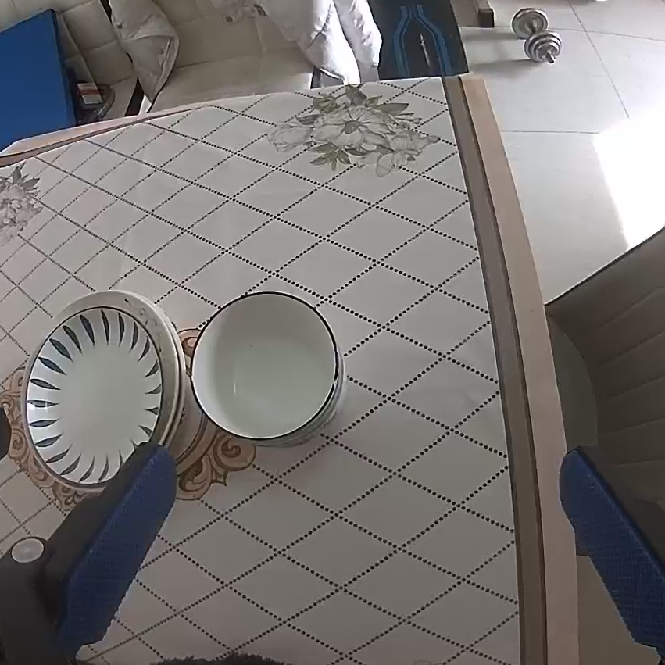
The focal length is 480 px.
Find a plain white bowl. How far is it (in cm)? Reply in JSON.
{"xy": [267, 368], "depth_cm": 40.2}
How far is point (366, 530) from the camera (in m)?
0.389
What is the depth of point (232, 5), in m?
0.907
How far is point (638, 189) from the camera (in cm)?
129.4
